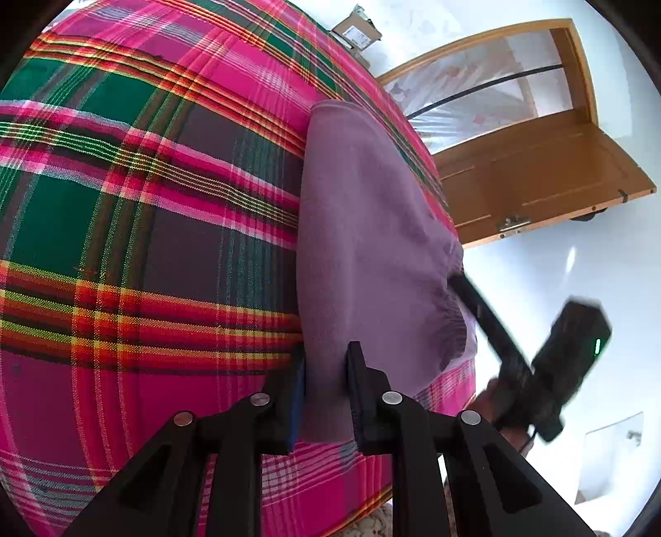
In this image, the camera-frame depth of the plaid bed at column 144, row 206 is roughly 76 millimeters.
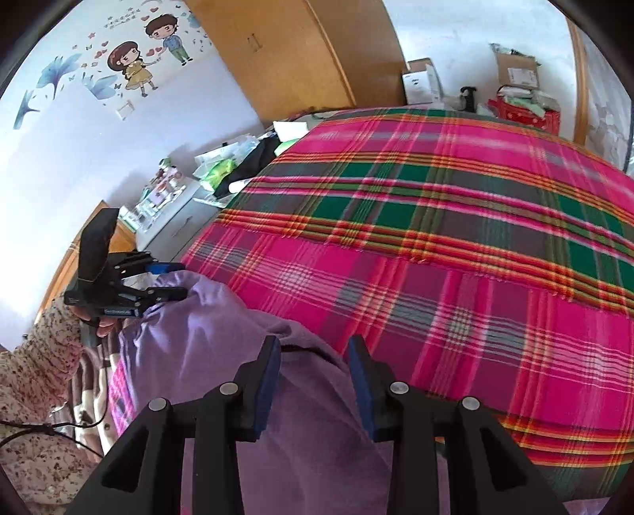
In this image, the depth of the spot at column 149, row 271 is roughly 290 millimeters.
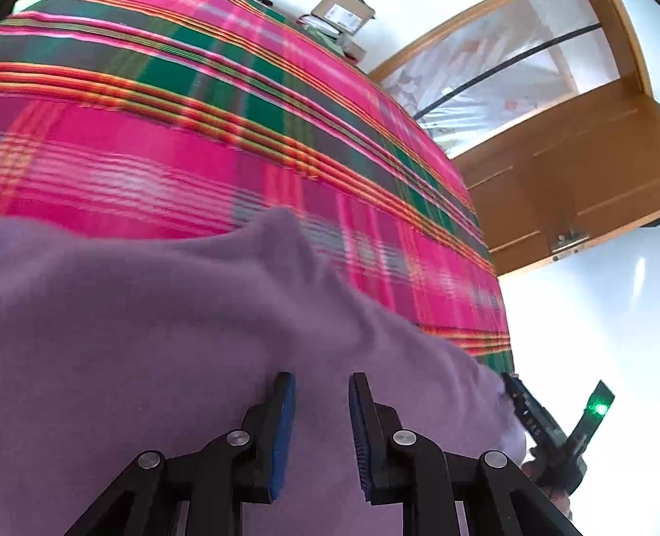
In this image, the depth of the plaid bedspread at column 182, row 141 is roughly 136 millimeters.
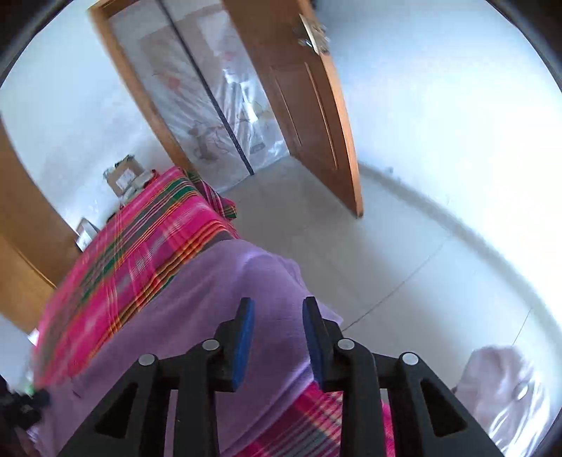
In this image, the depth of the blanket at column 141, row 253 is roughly 283 millimeters.
